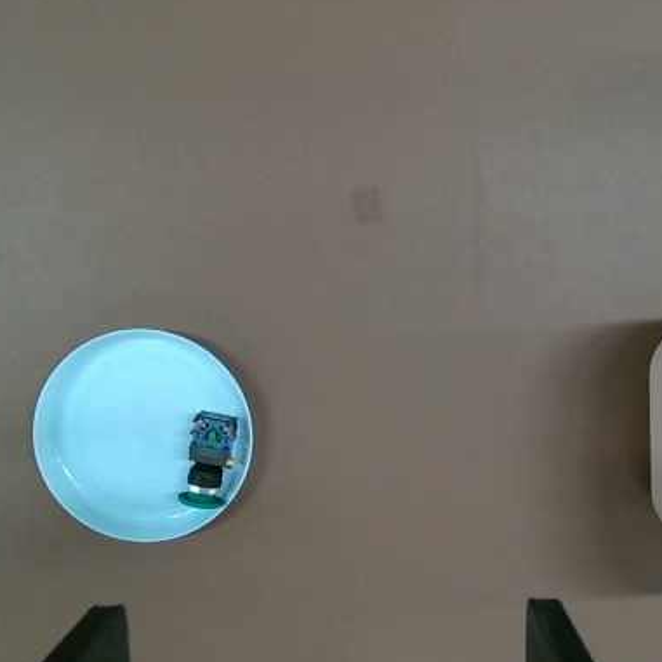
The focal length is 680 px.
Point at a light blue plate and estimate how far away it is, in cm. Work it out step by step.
Location: (119, 403)
Endpoints: (33, 435), (251, 435)
Size in pixels = 251 − 33 = 218 px
True size ≈ 18.4 cm
Depth = focal length × true size ÷ size in pixels = 680 × 18.4 ÷ 218 = 57.4 cm
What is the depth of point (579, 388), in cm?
60.5
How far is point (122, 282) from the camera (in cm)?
57.7
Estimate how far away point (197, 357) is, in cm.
57.9
